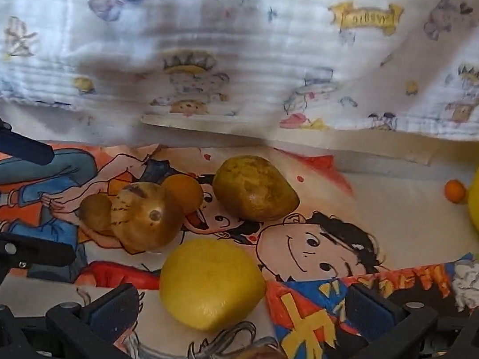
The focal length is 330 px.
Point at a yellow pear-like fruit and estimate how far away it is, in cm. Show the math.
Position in the image: (249, 186)
Endpoints: (227, 159), (276, 219)
Size in pixels = √((276 - 227)² + (219 - 159)²) = 77 px
Actual size ≈ 6.3 cm
Distance from the camera = focal length · actual size / size in pixels = 330 · 6.3 / 77 = 27.0 cm
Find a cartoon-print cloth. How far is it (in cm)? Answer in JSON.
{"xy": [406, 16], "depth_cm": 21.6}
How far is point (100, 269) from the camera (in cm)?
21.5
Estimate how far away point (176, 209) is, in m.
0.232
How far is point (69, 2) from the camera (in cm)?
16.5
